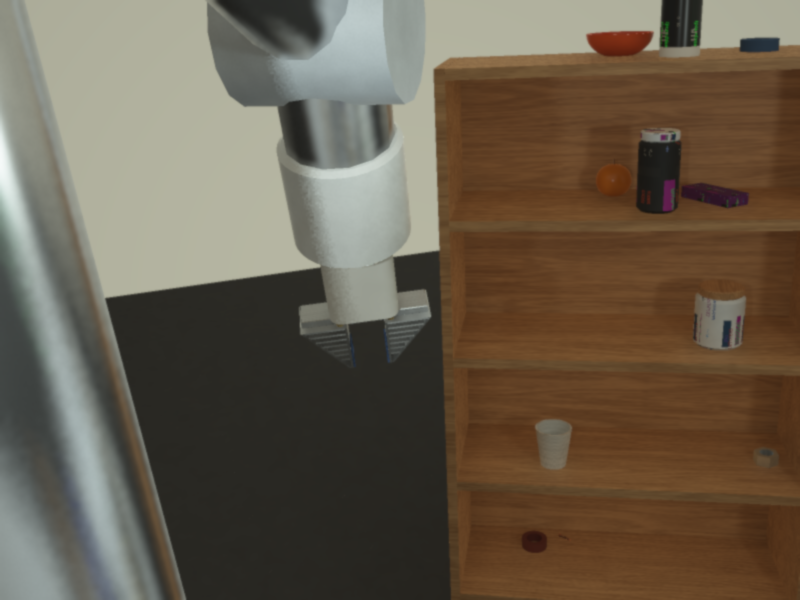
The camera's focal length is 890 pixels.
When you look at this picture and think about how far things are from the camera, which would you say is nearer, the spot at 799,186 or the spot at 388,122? the spot at 388,122
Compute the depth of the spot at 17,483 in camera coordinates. around 26 centimetres
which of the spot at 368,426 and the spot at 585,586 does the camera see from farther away the spot at 368,426
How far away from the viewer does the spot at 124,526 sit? around 28 centimetres
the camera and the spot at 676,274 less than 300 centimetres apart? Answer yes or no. yes
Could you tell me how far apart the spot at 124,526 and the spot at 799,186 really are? around 156 centimetres
